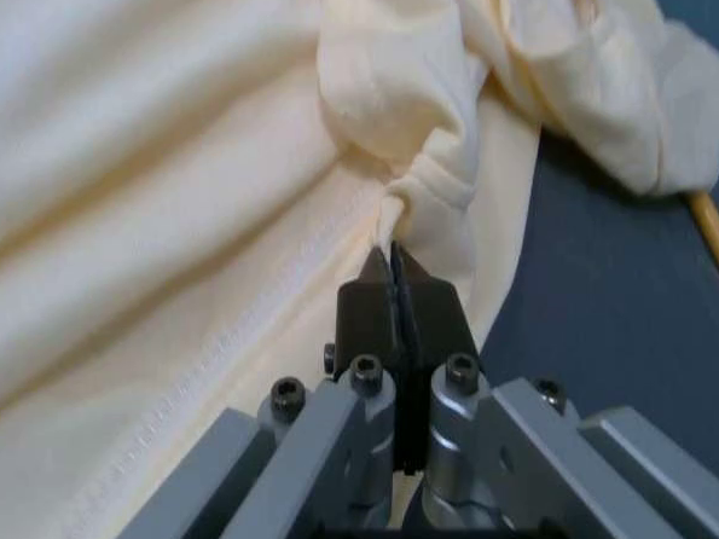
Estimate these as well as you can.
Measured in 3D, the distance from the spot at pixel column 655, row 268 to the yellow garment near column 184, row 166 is 24.2 cm.
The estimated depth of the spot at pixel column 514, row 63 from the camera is 18.8 cm.
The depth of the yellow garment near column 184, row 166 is 13.7 cm.
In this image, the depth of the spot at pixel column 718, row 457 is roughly 19.4 cm.
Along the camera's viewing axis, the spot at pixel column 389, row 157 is 15.7 cm out.
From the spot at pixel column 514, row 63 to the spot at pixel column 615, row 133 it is 6.0 cm.
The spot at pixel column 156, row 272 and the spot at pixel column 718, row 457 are 26.0 cm apart.
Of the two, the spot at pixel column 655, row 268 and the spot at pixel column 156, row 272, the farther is the spot at pixel column 655, row 268.
